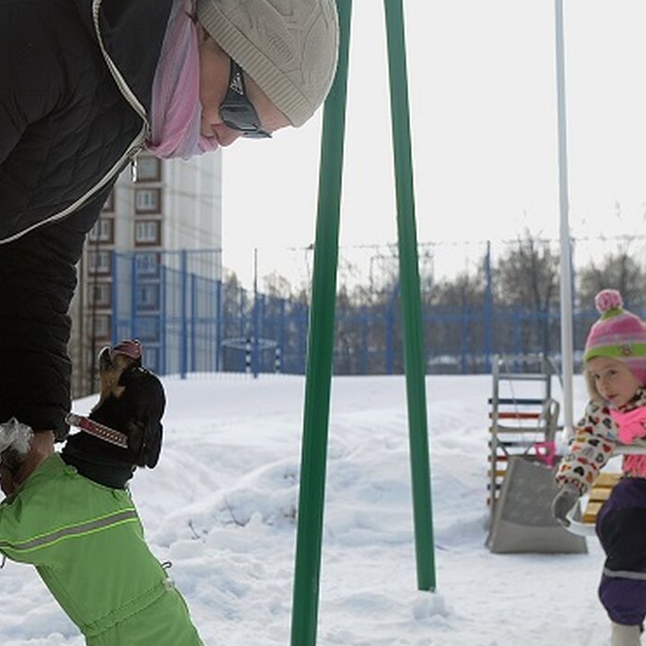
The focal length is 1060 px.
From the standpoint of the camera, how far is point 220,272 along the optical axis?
2012 cm

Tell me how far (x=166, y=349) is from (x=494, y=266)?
20.3 ft

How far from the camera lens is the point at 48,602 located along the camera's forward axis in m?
3.47

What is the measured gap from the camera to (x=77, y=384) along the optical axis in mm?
15202

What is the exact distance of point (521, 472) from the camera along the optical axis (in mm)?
5939

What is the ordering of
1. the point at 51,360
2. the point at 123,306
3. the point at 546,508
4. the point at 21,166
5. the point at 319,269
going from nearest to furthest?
the point at 21,166
the point at 51,360
the point at 319,269
the point at 546,508
the point at 123,306

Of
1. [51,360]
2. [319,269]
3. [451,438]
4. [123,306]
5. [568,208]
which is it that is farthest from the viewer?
[123,306]

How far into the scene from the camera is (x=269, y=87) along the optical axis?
1.57 meters

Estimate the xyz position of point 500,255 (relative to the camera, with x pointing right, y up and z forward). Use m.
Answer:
(3.23, 1.21, 19.55)

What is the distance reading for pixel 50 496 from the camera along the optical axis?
1661mm

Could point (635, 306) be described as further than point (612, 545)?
Yes

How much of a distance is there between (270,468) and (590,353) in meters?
3.30

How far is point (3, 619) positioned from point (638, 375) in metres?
2.16

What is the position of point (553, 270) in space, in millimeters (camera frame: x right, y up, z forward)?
(4428, 998, 20742)

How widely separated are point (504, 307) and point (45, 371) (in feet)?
60.7

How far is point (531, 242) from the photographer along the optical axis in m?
19.4

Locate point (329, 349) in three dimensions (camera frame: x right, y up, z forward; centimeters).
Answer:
(2, -8, 312)

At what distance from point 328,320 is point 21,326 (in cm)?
129

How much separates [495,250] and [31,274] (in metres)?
17.9

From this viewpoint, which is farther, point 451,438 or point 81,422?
point 451,438

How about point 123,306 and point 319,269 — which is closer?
point 319,269

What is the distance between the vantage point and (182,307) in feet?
60.7

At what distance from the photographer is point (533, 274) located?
66.9 feet
